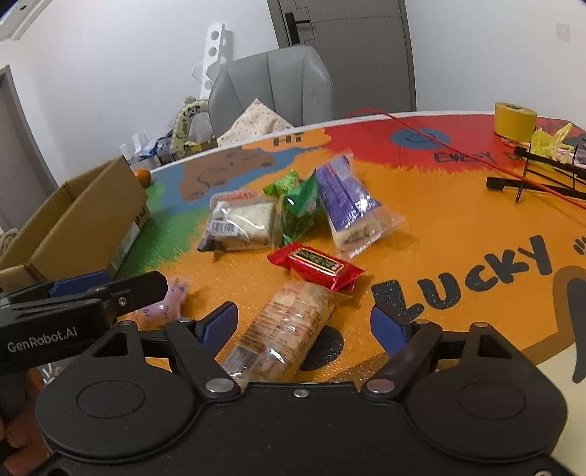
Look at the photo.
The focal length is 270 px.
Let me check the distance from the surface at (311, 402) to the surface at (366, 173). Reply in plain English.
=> roughly 30.0 cm
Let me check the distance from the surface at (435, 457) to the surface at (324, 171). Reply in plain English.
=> roughly 27.2 cm
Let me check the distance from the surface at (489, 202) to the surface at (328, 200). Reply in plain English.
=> roughly 17.1 cm
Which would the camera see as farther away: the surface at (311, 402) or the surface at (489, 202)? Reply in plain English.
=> The surface at (489, 202) is further.
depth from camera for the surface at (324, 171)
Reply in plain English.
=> 28.0 cm, roughly.
